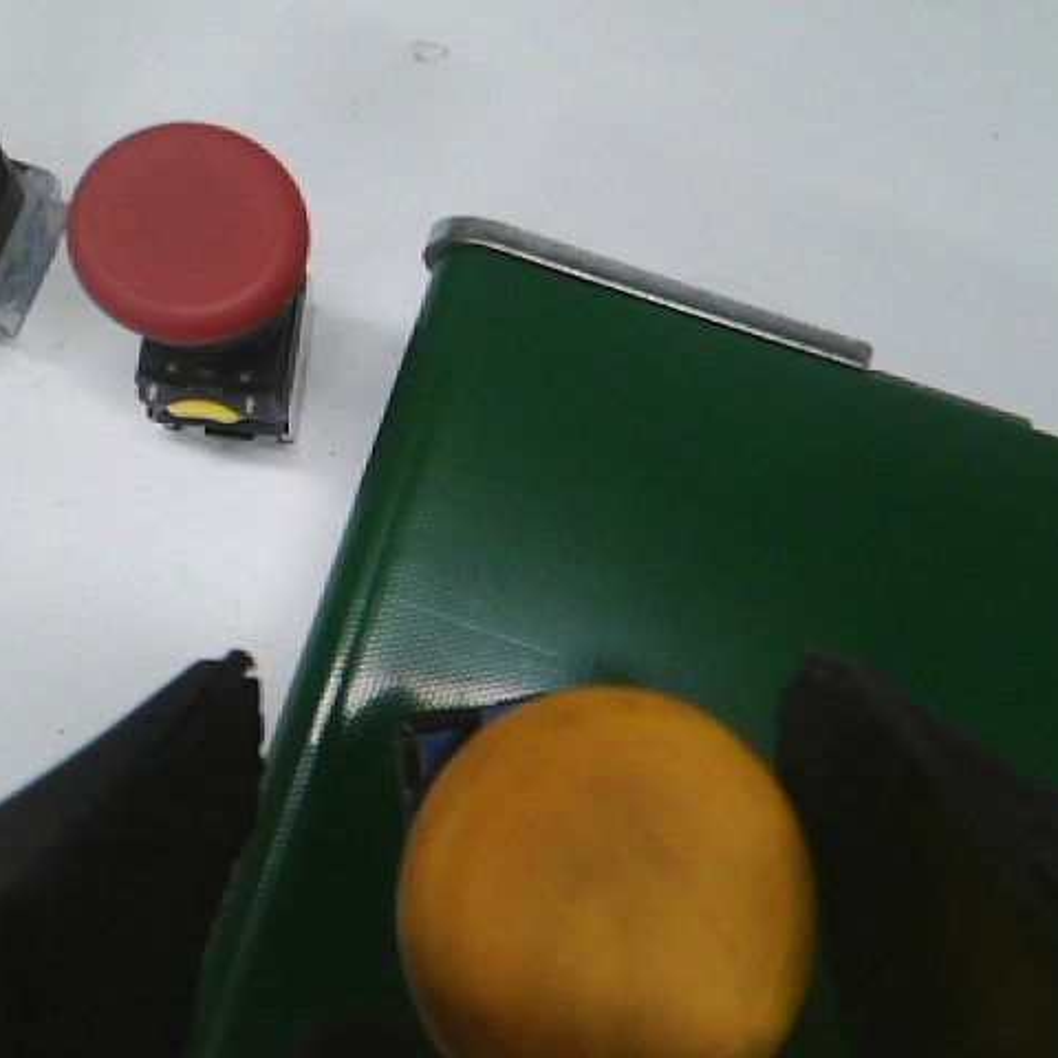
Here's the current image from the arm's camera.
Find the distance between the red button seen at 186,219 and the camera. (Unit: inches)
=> 7.0 inches from the camera.
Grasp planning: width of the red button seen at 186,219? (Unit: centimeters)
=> Somewhere near 3.7 centimeters.
